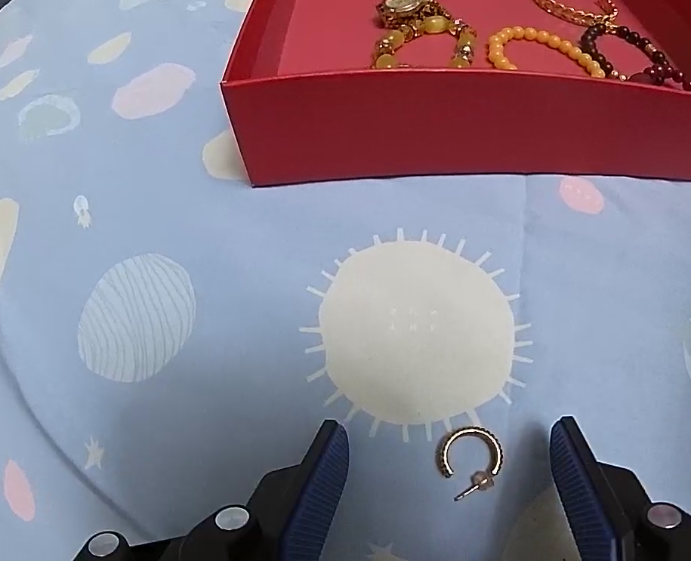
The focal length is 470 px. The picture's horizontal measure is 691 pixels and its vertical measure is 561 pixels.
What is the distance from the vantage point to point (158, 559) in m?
0.07

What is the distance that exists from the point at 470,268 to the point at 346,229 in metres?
0.04

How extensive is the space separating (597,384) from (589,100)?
0.312 feet

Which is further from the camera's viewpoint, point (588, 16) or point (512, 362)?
point (588, 16)

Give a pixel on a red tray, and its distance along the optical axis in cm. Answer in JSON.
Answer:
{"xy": [505, 132], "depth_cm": 14.9}

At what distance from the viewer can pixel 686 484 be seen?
0.10 meters

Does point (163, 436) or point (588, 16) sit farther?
point (588, 16)

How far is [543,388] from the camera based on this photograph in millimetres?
127

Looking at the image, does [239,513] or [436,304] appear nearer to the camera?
[239,513]

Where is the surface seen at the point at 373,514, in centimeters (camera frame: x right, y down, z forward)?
(0.5, 6.2, 11.3)

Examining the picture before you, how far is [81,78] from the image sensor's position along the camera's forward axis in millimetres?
237

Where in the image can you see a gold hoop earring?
(471, 462)

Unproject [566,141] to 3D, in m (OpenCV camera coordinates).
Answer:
(0.079, -0.052, 0.151)

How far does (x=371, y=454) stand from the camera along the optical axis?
122 millimetres

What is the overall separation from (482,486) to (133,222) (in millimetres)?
156

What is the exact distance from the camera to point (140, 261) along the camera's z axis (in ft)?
0.53

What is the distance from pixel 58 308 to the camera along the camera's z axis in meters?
0.15

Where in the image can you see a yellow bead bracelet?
[543,45]

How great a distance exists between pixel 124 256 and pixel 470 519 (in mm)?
148

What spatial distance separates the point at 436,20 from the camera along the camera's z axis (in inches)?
8.65
